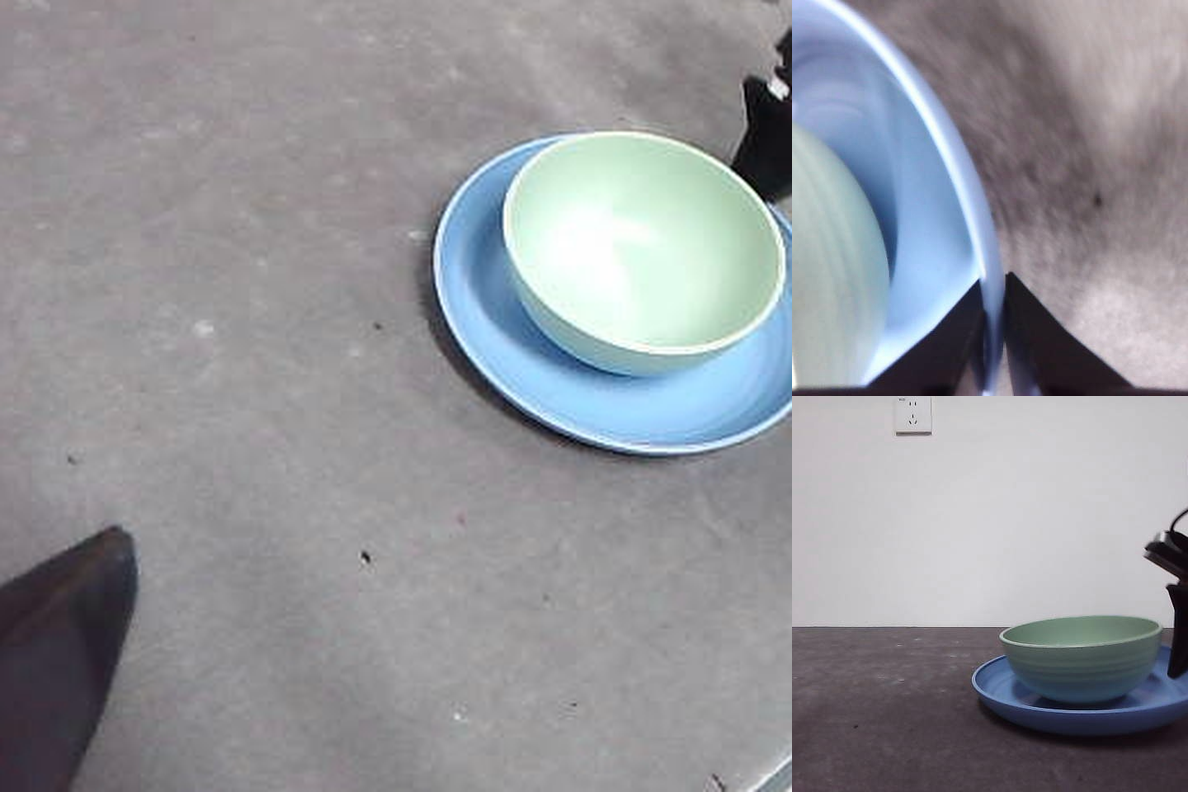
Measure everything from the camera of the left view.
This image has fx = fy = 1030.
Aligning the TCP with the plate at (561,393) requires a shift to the right.
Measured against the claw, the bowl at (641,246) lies right.
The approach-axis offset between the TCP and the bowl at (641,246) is 42.0 cm.
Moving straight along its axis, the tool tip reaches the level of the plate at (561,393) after 33.0 cm.
